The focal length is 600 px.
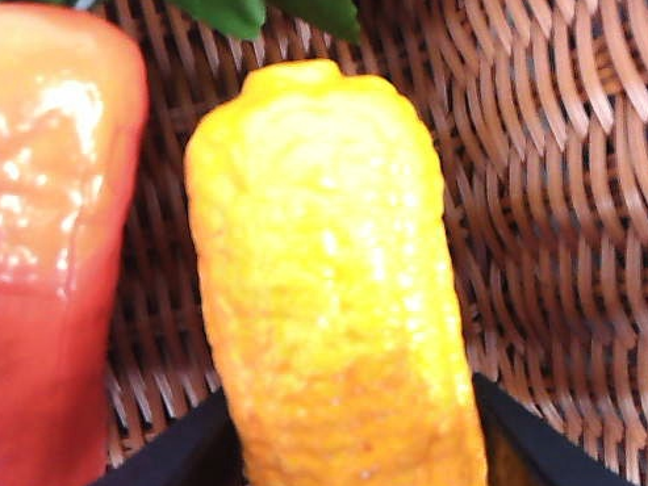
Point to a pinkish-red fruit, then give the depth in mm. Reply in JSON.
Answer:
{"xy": [8, 260], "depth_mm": 106}

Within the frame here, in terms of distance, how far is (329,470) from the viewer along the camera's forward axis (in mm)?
88

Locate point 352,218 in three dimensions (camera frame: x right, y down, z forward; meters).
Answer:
(0.004, -0.004, 0.088)

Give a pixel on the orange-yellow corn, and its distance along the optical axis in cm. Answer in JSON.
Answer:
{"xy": [337, 313], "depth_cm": 8.7}

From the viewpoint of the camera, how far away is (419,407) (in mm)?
89

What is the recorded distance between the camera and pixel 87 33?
10.2 centimetres

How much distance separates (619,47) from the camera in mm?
104

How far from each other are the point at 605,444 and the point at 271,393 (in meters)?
0.082

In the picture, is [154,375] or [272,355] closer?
[272,355]

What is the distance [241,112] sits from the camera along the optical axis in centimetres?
9.3

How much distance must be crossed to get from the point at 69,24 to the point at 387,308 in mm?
69

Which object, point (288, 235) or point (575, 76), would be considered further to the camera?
point (575, 76)

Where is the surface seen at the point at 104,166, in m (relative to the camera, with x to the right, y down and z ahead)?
(-0.038, -0.013, 0.108)

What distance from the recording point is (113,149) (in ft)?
0.354

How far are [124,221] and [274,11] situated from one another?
0.210 ft

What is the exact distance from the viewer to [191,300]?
5.75 inches

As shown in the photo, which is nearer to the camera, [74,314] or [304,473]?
[304,473]

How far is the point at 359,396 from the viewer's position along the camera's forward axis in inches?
3.43

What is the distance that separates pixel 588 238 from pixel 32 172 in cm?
10.5
